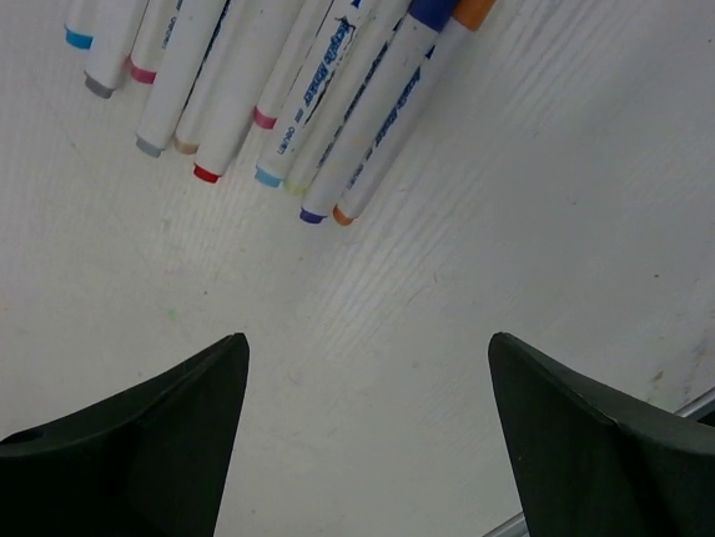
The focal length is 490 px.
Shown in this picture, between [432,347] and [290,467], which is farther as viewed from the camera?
[290,467]

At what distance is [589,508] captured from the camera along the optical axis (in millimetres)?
85

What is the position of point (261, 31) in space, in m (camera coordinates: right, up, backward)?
(-0.033, 0.082, -0.171)

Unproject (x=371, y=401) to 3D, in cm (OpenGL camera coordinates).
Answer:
(0.8, -8.1, -29.9)

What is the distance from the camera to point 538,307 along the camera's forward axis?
0.797ft

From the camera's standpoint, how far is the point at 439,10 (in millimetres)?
160

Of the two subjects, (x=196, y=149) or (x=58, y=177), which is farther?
(x=58, y=177)

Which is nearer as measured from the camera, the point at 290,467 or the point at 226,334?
the point at 226,334

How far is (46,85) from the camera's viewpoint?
20.3 cm

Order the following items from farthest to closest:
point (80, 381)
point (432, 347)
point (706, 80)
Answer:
point (80, 381) > point (432, 347) > point (706, 80)

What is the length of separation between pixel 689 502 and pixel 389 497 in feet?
1.094

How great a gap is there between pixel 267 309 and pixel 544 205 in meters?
0.147

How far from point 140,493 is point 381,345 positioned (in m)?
0.193

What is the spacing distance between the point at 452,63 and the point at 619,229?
0.105 metres

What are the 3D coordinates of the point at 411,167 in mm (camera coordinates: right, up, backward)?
(23, 42, -206)

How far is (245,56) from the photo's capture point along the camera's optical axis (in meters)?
0.177

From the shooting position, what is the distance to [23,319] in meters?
0.289

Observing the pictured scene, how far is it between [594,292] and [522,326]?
0.039m

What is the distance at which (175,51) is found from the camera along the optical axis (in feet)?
0.587

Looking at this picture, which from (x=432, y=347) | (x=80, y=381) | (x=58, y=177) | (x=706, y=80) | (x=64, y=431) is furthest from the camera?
(x=80, y=381)

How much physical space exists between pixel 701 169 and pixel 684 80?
0.129 ft

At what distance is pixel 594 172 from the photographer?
198 millimetres

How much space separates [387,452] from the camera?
0.328 m
